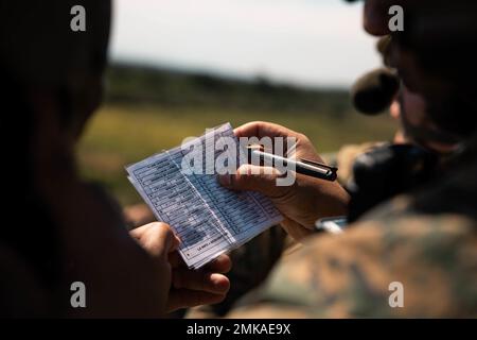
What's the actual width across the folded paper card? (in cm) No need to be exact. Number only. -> 11
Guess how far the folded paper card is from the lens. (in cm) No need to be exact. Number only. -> 110
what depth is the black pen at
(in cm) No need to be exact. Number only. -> 113
